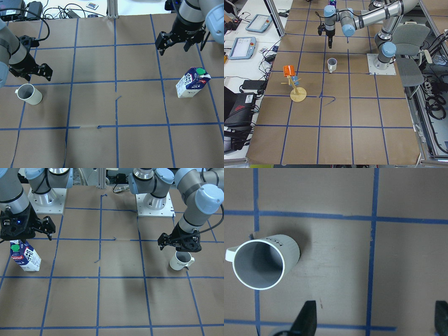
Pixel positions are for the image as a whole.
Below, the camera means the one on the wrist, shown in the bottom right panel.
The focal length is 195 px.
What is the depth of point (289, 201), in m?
0.394
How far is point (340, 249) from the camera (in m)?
0.407
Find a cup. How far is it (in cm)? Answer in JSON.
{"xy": [264, 262], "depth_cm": 39.6}
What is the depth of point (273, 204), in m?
0.394
